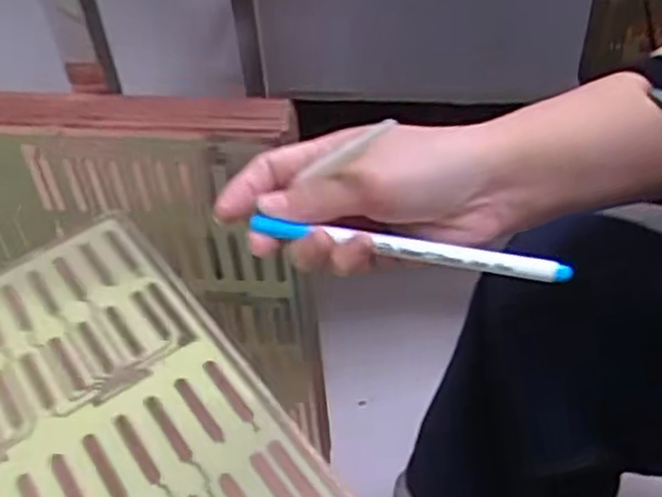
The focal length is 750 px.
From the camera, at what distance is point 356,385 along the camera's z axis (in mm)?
988

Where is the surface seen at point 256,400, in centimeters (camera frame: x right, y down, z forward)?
(-4.1, 8.5, 41.9)

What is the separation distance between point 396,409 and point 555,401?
42.2cm

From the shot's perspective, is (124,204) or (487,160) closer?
(487,160)

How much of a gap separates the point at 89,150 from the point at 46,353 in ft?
0.656

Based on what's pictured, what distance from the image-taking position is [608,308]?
56.5 centimetres

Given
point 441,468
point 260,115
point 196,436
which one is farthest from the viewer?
point 441,468

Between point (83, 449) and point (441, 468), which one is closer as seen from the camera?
point (83, 449)

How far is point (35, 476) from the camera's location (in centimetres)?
41.2

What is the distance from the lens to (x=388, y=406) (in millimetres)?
1006

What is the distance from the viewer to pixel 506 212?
0.359 m

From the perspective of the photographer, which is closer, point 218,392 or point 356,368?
point 218,392

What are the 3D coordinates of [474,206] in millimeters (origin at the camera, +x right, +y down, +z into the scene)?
(68, -20, 353)

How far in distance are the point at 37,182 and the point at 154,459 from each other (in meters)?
0.326

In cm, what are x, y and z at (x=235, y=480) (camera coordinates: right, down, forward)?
(-5.0, 12.1, 39.0)

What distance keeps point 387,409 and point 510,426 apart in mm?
388

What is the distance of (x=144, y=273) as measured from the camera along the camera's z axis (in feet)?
1.684

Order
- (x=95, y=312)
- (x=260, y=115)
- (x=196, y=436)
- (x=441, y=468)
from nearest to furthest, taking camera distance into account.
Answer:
(x=196, y=436) → (x=95, y=312) → (x=260, y=115) → (x=441, y=468)

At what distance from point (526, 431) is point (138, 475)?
0.358m

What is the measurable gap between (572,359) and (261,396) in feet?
0.941

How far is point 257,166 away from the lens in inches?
15.09

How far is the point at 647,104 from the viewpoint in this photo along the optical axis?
0.369 m

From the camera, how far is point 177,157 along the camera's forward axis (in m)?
0.607
